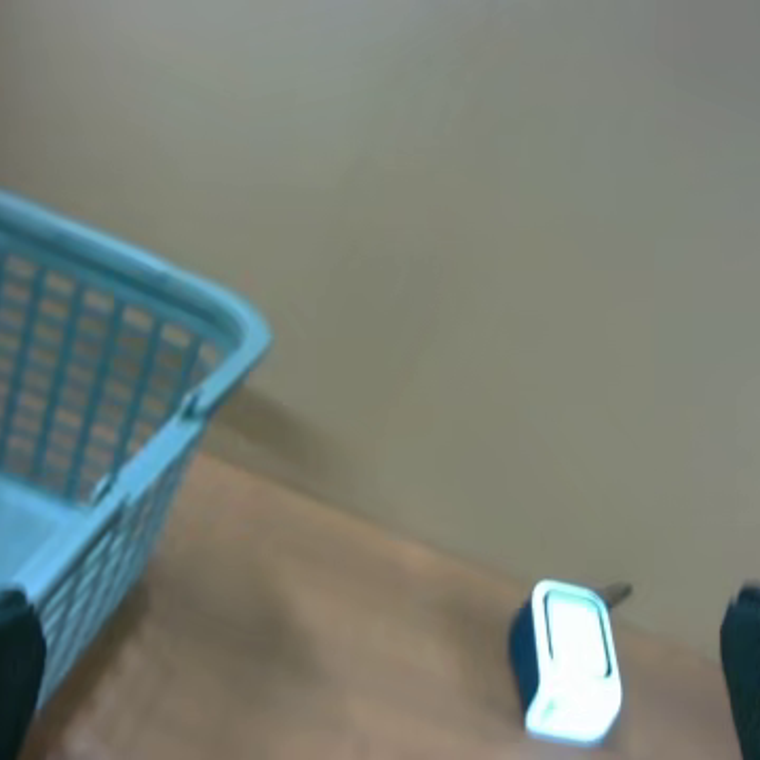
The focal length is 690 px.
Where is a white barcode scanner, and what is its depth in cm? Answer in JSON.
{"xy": [564, 663], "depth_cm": 63.9}
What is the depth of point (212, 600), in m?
0.64
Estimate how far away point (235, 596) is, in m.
0.66
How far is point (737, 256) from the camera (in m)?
0.61
